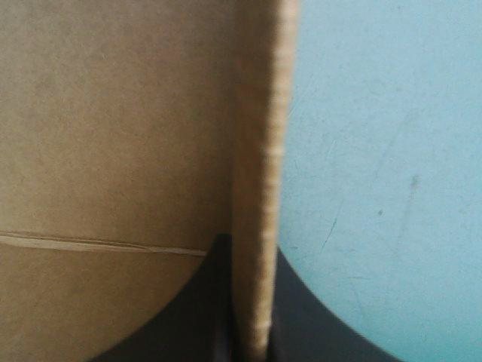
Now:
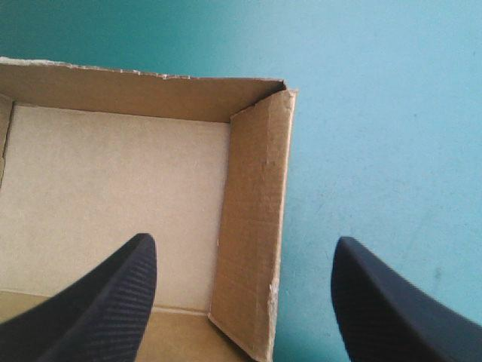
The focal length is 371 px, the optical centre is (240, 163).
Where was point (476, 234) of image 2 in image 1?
[457, 139]
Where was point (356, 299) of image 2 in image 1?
on the gripper
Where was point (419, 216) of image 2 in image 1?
[398, 120]
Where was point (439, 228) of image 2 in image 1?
[418, 132]
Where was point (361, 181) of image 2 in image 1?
[337, 82]
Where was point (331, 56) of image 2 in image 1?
out of view
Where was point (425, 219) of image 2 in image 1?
[403, 124]
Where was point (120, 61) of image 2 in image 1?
out of view
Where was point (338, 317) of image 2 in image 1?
on the gripper
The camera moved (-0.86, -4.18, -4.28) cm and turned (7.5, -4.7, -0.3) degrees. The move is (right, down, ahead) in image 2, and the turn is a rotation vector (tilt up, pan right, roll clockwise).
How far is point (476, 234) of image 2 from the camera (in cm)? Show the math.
Match in image 1: (457, 139)
Lens distortion: small
Without the rotation = (457, 139) rotated by (-7.5, 4.7, 0.3) degrees = (500, 189)
Shift in y = 189 − 234 = -45 px
Pixels from centre = 189 − 163 = 26 px
Depth = (focal length × move down − pixels from centre × move ahead) ÷ shift = (371 × (-4.18) − 26 × (-4.28)) ÷ (-45) = (-1550.78 − (-111.28)) ÷ (-45) = -1439.5 ÷ (-45) = 32.0 cm
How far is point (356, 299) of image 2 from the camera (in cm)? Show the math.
Match in image 1: it moves with the camera, so can't triangulate
Depth ≈ 10.0 cm
